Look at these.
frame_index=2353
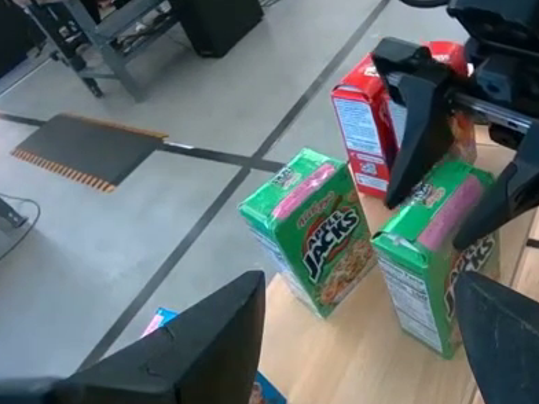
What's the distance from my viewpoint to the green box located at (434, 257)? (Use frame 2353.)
23 cm
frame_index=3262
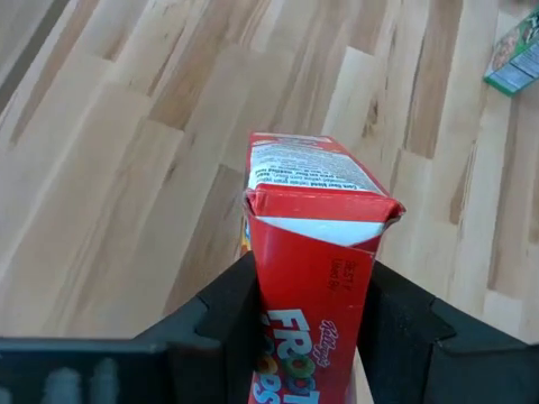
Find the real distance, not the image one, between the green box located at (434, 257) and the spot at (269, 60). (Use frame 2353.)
313 cm
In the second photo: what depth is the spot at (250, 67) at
40 cm
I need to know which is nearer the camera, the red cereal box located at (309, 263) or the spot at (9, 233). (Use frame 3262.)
the red cereal box located at (309, 263)
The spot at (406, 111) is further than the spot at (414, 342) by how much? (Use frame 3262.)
36 cm
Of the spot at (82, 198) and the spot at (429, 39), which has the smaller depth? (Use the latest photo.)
the spot at (82, 198)
